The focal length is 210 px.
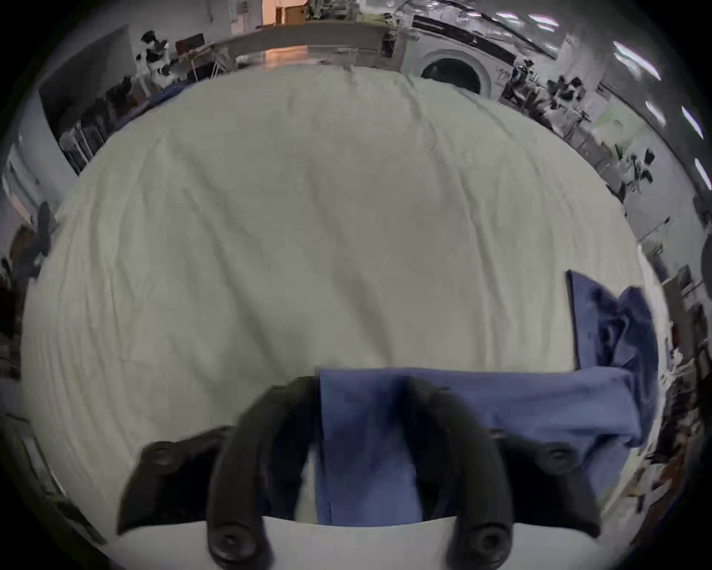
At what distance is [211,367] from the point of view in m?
0.10

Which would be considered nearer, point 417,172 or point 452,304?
point 452,304

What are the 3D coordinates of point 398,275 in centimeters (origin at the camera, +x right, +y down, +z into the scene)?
(2.6, -0.6, 13.0)

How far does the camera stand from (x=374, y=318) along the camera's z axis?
4.69 inches

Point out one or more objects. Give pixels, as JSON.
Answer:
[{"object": "shirt", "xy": [501, 405]}]

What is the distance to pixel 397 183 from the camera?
16.1cm

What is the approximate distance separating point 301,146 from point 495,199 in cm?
19.9

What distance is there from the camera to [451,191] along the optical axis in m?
0.17

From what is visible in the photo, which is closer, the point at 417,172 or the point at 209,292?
the point at 209,292

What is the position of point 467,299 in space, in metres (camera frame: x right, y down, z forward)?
(0.076, 0.009, 0.131)

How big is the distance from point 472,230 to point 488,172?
0.11 meters

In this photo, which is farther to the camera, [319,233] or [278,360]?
[319,233]

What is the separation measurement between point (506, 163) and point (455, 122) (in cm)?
10.3

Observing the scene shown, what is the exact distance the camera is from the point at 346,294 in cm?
12.3

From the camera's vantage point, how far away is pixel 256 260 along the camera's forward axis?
0.12m

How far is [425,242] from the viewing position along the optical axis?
14.1 centimetres

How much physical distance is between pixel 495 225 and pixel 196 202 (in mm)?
262

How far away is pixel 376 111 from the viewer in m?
0.22
